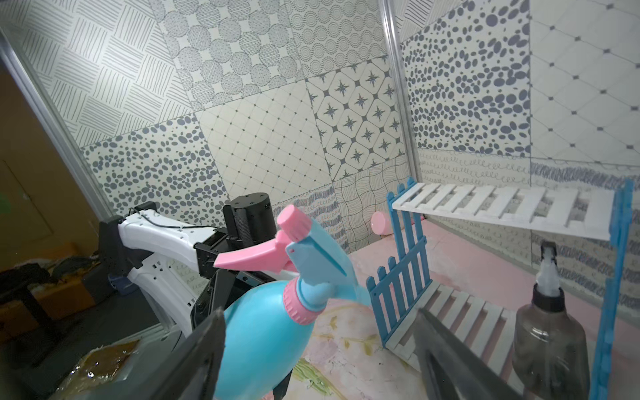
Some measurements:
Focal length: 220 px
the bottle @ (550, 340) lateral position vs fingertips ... 12.5 inches right
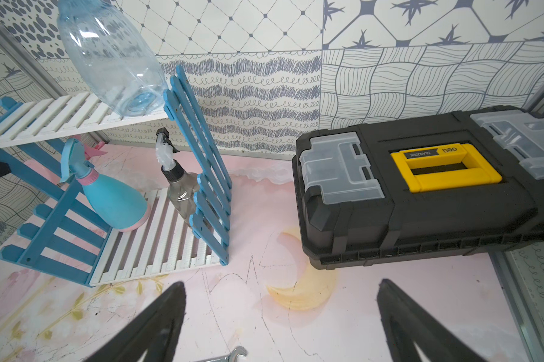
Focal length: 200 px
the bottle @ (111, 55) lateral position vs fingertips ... 7.6 inches left
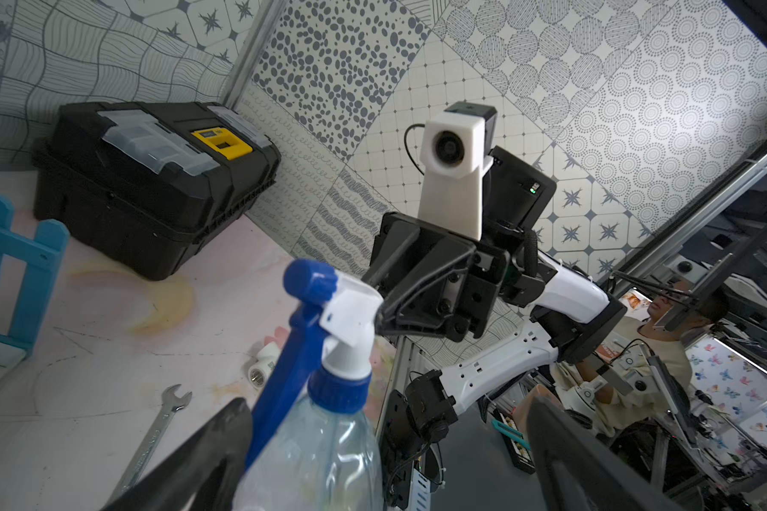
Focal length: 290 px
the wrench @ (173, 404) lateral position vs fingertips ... 10.6 inches left
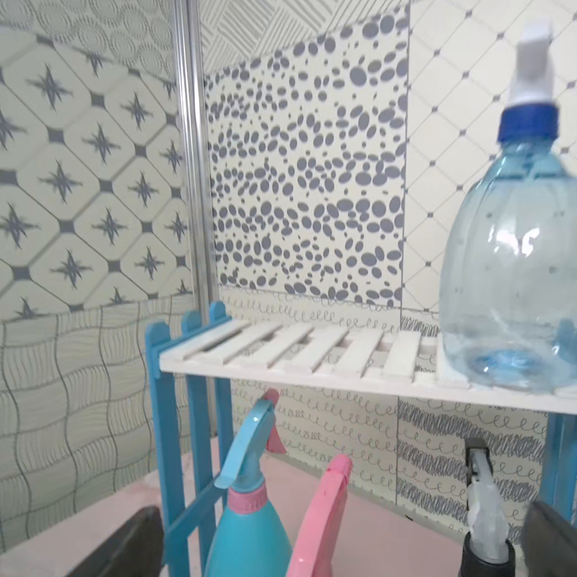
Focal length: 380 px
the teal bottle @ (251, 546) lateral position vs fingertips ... 2.7 inches left
